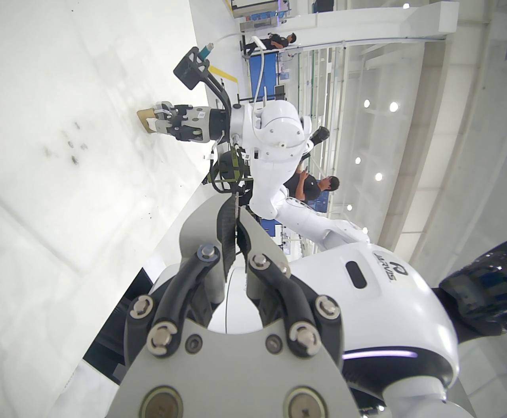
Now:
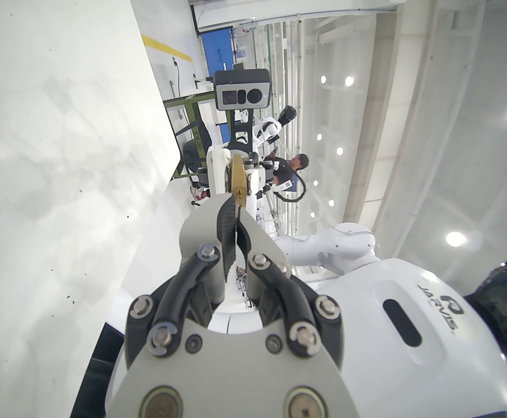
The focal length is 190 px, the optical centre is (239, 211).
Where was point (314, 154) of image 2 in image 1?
[350, 177]
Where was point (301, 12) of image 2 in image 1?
[346, 39]
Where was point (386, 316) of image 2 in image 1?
[349, 275]
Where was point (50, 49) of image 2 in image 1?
[155, 81]
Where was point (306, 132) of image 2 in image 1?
[343, 155]
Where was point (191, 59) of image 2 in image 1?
[236, 80]
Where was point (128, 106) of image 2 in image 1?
hidden
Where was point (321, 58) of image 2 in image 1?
[366, 84]
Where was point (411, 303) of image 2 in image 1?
[369, 268]
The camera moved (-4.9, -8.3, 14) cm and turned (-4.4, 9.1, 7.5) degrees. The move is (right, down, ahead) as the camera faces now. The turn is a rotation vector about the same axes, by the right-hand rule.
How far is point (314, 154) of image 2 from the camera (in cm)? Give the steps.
In image 1: (350, 177)
Lens distortion: small
Corrected for the turn = (350, 177) rotated by (4.4, -9.1, -7.5) degrees = (309, 153)
Parallax in x = 309 - 314 = -5 px, too small to triangulate
Depth by eye ≈ 558.7 cm
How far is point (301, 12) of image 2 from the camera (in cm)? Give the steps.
In image 1: (346, 39)
Lens distortion: too large to triangulate
Depth by eye ≈ 380.1 cm
